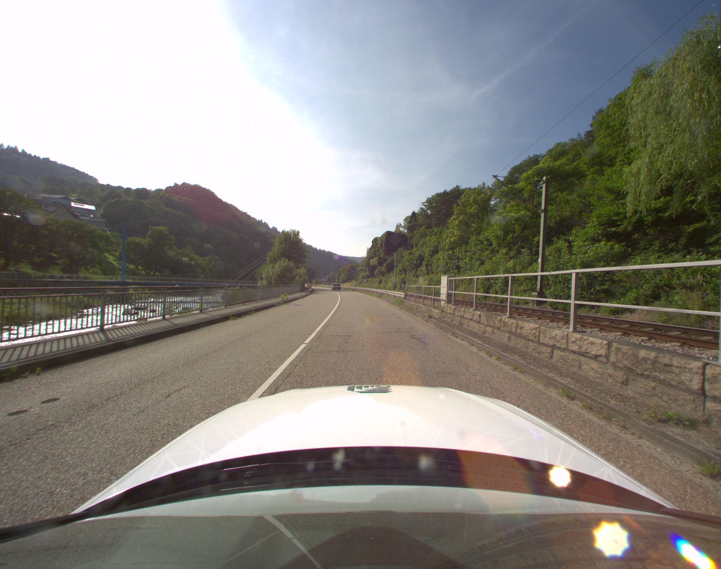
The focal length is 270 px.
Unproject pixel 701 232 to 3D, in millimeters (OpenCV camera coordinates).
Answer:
(14394, -2140, 11570)

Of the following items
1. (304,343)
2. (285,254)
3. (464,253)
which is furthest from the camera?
(285,254)

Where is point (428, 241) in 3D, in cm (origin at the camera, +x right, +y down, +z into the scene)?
(1123, -725, 4826)

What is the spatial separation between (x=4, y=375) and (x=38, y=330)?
2267 mm

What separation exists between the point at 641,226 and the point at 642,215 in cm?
67

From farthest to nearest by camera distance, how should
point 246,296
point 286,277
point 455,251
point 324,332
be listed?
point 286,277 > point 455,251 > point 246,296 > point 324,332

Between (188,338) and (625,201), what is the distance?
17910 millimetres

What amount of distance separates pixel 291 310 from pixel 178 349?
9621 mm

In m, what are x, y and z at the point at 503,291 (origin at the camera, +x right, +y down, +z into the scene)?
(9.78, 0.57, 19.14)

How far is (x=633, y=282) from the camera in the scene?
10.9 meters

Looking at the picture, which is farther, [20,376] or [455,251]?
[455,251]

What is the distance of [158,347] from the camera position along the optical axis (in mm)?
6616

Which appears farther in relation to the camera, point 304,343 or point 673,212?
point 673,212

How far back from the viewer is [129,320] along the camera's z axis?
8.51 metres

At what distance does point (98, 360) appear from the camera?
5528 mm

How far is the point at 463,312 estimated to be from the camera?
360 inches

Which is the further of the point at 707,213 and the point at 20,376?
the point at 707,213

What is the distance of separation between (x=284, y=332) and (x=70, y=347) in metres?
4.67

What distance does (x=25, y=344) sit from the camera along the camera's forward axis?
18.9 ft

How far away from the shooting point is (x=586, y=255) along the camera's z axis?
12.6 m

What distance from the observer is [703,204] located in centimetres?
1196

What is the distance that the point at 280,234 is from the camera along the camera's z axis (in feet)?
228

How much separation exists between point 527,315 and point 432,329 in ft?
14.6
